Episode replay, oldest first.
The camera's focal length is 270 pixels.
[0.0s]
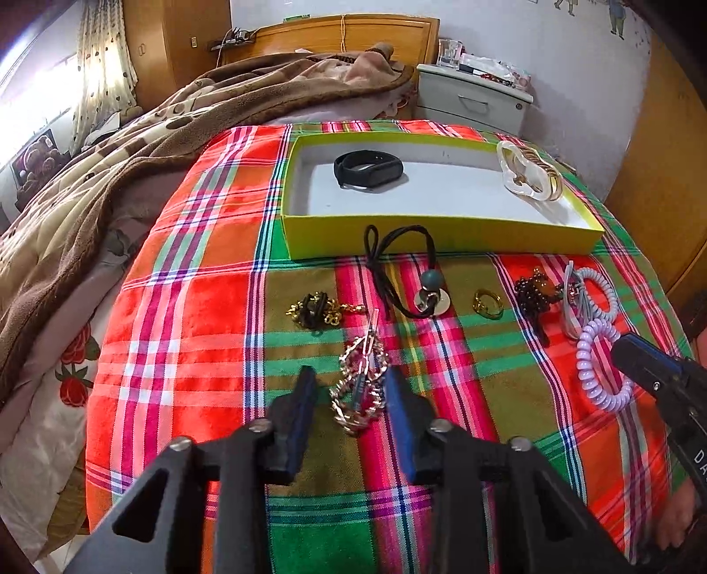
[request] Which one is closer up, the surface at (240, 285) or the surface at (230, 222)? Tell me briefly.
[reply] The surface at (240, 285) sits closer.
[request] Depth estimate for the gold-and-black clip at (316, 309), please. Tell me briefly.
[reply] That's 14 cm.
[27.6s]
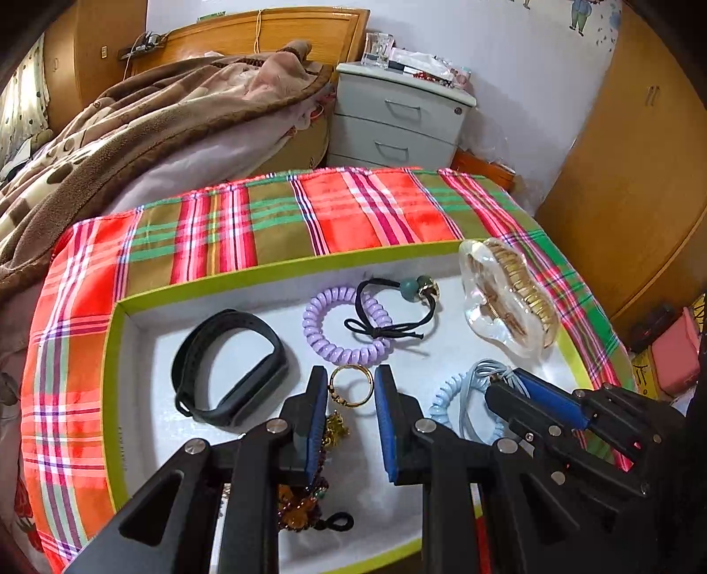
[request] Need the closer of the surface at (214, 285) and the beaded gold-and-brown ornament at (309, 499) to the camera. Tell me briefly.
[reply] It looks like the beaded gold-and-brown ornament at (309, 499) is nearer.
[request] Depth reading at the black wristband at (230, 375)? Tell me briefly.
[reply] Approximately 13 cm.
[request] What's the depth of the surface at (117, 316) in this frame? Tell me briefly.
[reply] Depth: 11 cm.
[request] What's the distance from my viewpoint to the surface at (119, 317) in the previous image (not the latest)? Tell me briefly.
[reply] 14 cm.
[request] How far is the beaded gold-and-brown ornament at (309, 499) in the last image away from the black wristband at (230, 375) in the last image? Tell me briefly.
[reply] That's roughly 8 cm.
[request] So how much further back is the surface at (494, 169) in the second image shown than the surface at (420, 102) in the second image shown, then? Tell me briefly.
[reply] Around 29 cm deeper.
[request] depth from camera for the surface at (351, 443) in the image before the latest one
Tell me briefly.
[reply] Around 11 cm.
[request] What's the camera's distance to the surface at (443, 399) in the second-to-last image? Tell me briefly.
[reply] 12 cm from the camera.
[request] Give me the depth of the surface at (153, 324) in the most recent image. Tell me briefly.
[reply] Looks like 13 cm.
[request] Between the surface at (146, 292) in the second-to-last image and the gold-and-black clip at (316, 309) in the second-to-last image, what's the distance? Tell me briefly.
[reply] My estimate is 13 cm.
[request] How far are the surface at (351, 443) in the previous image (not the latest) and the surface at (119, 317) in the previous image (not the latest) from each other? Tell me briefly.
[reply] Around 17 cm, point to point.
